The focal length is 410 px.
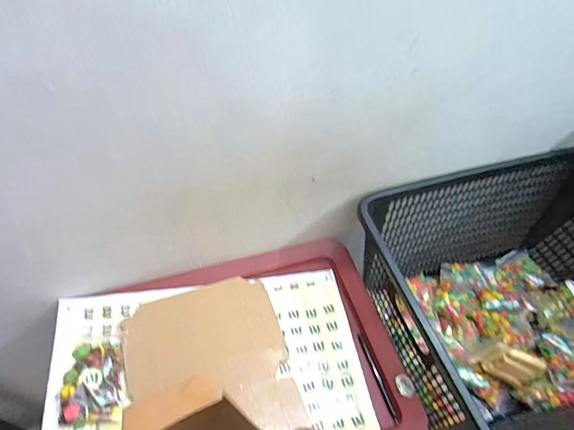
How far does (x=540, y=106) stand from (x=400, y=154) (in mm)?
318

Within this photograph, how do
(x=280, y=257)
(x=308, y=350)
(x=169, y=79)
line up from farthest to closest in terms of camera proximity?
1. (x=280, y=257)
2. (x=308, y=350)
3. (x=169, y=79)

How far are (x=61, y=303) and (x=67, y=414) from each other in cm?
19.1

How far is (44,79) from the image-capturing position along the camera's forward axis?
1.251ft

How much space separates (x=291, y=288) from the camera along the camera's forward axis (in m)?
0.75

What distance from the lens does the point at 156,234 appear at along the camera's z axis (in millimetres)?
631

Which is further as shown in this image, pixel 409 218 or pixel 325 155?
pixel 409 218

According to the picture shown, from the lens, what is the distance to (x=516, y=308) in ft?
2.94

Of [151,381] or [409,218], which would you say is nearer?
[151,381]

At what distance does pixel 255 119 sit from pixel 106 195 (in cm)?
22.2

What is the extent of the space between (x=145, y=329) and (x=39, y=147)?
1.191 feet

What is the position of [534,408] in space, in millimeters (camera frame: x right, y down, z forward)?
(463, 364, 791)

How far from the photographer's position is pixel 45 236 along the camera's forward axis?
57.1cm

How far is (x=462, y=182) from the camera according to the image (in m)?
0.94

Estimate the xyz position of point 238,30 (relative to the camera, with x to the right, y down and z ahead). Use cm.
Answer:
(-4.9, -18.5, 41.2)

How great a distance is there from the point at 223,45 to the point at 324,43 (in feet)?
0.39

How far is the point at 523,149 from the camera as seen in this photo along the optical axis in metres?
0.84

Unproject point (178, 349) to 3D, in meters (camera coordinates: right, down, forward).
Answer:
(-0.181, 0.223, 0.668)

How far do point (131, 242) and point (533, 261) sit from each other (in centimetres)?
91.1

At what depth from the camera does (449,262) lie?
3.172ft

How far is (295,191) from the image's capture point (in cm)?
65.3

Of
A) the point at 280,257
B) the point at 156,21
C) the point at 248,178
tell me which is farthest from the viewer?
the point at 280,257

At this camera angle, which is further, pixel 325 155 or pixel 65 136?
pixel 325 155
